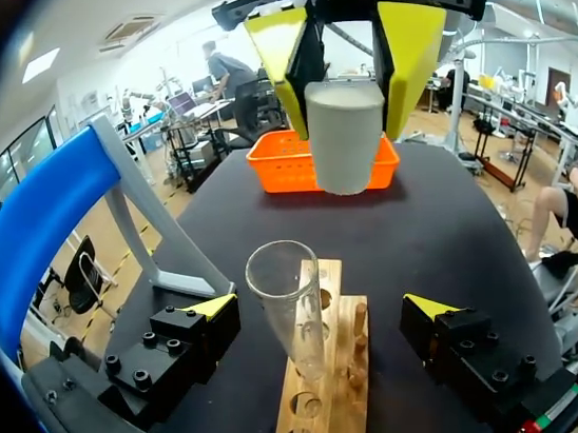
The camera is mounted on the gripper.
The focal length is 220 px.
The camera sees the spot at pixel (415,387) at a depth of 155 millimetres.
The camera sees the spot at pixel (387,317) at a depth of 230 millimetres.
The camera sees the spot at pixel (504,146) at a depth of 2131 millimetres.
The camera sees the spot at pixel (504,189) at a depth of 1404 millimetres.
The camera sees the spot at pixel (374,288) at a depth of 265 millimetres.
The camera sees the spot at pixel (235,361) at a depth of 220 millimetres.
